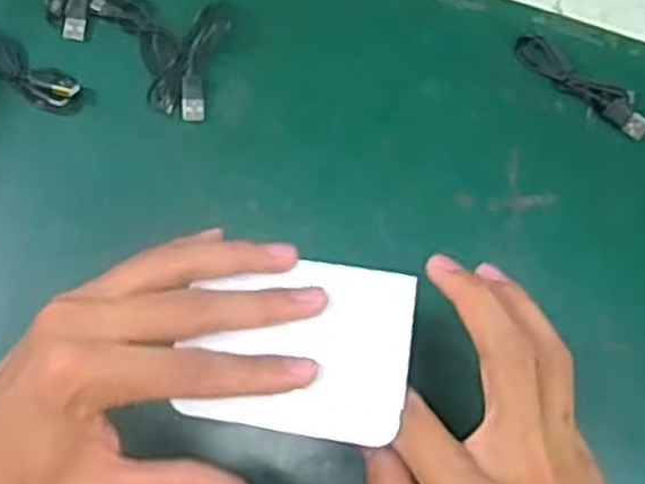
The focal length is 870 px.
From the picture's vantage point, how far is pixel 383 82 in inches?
20.32

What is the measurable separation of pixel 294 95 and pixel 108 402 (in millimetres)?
245

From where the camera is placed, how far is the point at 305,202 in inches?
19.98

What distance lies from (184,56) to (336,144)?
0.343 feet

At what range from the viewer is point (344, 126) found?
1.679 ft

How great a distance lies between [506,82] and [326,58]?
108 millimetres

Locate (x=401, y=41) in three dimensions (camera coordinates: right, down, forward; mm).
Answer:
(48, -121, 522)

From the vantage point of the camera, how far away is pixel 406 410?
0.35m

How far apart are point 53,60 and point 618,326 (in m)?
0.36

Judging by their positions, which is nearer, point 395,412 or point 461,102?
point 395,412

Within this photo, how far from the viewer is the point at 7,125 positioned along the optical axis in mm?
514

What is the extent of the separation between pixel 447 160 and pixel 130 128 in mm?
188

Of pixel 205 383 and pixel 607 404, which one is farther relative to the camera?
pixel 607 404

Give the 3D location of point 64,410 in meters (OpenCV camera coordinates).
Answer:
(-0.097, 0.063, 0.329)

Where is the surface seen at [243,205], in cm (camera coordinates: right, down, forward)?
(-4.7, -2.1, 51.0)

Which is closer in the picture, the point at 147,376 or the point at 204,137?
the point at 147,376

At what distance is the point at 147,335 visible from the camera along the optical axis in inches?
13.35

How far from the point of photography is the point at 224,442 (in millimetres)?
474

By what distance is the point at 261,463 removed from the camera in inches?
18.58

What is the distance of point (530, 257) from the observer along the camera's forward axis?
0.50m

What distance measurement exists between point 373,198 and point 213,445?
0.16 meters
